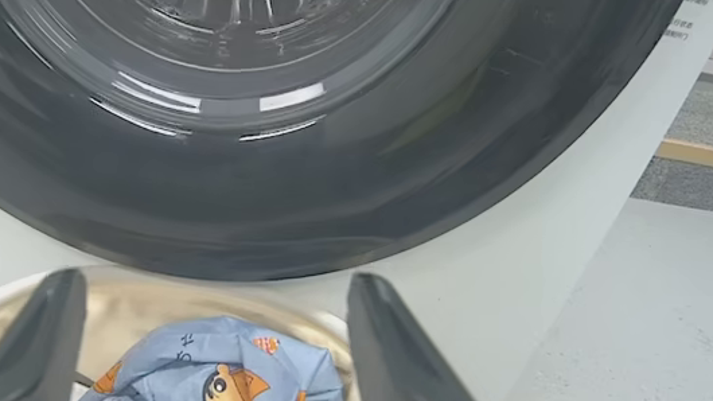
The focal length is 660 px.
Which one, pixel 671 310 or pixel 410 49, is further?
pixel 671 310

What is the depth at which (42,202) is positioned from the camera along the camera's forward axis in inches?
16.38

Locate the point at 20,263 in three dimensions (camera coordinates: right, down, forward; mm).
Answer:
(-263, 51, 487)

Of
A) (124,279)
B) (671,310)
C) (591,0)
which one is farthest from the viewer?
(671,310)

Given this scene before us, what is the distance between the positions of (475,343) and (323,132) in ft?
0.754

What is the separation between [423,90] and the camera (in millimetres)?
403

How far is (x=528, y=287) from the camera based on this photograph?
513 mm

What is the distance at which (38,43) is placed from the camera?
40.1cm

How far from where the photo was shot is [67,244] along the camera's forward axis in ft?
1.437

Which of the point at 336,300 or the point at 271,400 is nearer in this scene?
the point at 271,400

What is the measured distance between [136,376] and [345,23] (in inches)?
10.09

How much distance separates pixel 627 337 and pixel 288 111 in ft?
2.086

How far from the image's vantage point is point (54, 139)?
405mm

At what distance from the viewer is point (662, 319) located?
941 mm

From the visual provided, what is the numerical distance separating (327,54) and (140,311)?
238mm

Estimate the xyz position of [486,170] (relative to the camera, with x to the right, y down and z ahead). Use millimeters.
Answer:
(75, -16, 407)

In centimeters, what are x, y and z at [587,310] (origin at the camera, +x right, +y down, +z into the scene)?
(29.7, 14.6, 91.6)

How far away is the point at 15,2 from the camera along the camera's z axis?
0.391 metres

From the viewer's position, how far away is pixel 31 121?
399 millimetres

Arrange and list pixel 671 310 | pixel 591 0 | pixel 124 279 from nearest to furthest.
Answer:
pixel 591 0, pixel 124 279, pixel 671 310

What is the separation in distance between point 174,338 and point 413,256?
0.184 metres

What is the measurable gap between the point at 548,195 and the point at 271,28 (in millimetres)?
213

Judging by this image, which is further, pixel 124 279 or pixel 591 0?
pixel 124 279
